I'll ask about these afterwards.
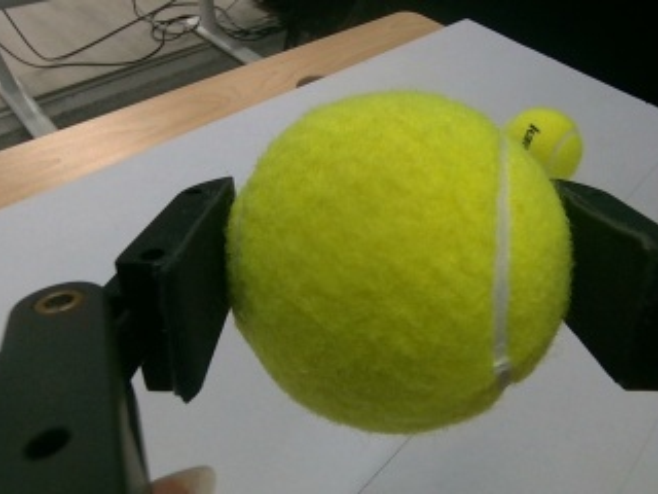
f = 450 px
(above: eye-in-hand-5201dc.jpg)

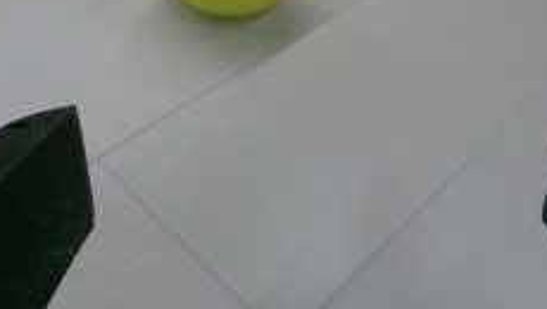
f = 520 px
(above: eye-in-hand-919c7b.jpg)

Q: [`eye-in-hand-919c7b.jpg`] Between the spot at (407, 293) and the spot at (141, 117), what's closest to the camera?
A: the spot at (407, 293)
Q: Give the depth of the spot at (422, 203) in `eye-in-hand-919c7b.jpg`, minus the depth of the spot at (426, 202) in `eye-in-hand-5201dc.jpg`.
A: 9.9 centimetres
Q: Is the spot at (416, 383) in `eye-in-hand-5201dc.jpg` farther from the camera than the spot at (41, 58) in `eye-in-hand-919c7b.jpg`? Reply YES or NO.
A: NO
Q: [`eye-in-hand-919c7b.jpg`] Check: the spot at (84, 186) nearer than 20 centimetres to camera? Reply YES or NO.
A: YES
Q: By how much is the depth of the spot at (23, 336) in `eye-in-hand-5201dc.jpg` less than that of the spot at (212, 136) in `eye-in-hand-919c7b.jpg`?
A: 11.9 centimetres
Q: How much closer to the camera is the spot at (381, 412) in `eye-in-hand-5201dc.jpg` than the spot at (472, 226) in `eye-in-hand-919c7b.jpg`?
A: 8.4 centimetres
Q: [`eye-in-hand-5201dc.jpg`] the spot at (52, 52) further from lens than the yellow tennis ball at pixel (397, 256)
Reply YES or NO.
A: YES
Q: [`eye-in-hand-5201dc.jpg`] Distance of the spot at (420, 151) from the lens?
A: ~7.3 centimetres
